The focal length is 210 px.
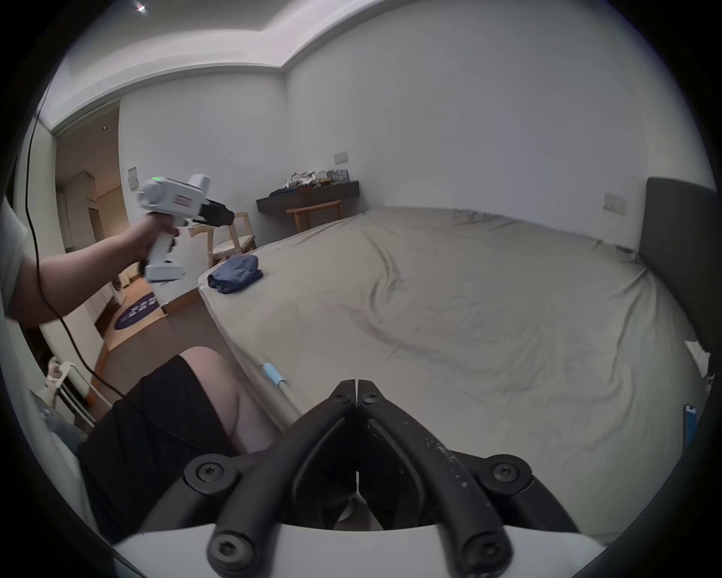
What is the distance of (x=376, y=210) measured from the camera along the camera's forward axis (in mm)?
1588

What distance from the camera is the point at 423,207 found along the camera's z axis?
59.65 inches

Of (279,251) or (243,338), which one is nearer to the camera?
(243,338)

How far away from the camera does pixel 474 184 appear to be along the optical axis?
3.883ft

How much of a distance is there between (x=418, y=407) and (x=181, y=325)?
1.99 m

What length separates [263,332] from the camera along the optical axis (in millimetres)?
423

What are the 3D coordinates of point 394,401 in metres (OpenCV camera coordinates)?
(0.044, 0.150, 0.259)

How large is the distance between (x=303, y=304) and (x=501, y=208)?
53.12 inches

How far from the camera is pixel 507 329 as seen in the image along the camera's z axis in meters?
0.34

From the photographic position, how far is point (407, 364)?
31.0 centimetres

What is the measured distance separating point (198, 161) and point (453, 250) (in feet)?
7.69

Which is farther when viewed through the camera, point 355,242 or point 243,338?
point 355,242

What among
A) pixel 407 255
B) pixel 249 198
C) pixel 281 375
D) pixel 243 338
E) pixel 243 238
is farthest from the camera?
pixel 249 198

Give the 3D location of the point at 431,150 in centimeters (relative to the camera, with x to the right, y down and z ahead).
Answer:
(49.6, -98.8, 125.6)

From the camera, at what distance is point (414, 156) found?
53.41 inches

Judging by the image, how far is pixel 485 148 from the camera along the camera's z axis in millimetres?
1011

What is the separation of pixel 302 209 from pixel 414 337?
1374 millimetres

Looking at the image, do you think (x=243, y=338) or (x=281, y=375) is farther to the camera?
(x=243, y=338)

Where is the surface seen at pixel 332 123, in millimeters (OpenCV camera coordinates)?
(-275, -1591, 1641)

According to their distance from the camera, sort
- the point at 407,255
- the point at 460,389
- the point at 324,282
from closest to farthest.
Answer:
the point at 460,389 → the point at 324,282 → the point at 407,255

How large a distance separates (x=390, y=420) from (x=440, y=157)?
63.53 inches

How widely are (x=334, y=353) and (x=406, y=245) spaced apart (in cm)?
55.1

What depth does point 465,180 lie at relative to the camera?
1.21m
